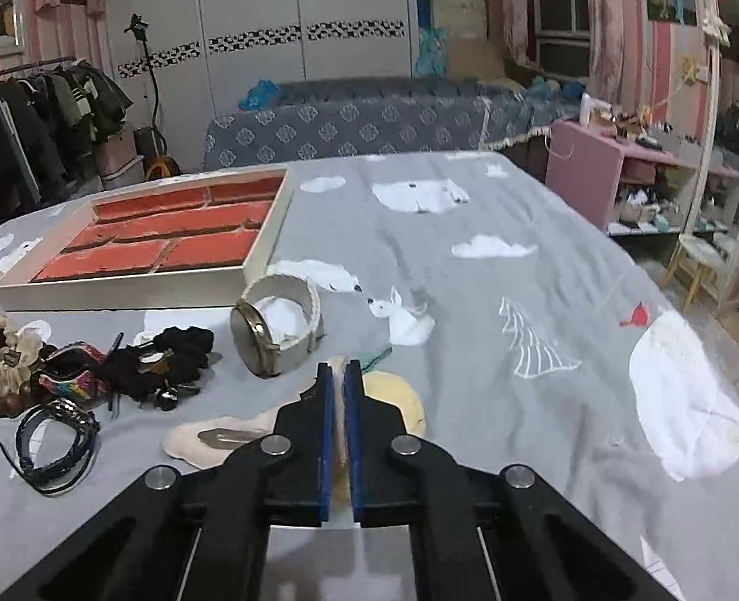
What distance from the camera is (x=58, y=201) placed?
5.162 feet

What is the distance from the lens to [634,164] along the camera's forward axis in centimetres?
127.4

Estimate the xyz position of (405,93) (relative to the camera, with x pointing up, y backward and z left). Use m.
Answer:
(1.582, -2.513, -0.308)

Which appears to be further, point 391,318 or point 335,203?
point 335,203

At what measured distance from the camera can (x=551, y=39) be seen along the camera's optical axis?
2.36 meters

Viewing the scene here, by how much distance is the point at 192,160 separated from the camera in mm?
3169

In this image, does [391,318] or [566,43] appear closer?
[391,318]

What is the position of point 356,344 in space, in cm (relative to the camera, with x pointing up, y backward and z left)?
(-2.8, -23.1, 0.8)

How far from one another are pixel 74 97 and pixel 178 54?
1.53m

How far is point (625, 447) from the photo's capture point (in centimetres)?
15.1

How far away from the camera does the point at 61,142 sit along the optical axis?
1448 millimetres

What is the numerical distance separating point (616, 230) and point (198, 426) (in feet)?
5.98

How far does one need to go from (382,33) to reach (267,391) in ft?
11.81

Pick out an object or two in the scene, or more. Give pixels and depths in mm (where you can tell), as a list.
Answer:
- beige fabric hair clip [215,435]: 157 mm
- watch [274,330]

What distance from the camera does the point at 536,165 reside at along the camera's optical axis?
5.499ft

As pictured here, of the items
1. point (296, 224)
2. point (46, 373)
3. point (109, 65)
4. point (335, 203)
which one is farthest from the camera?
point (109, 65)

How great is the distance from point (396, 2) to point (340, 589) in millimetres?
3784

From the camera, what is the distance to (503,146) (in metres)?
1.59
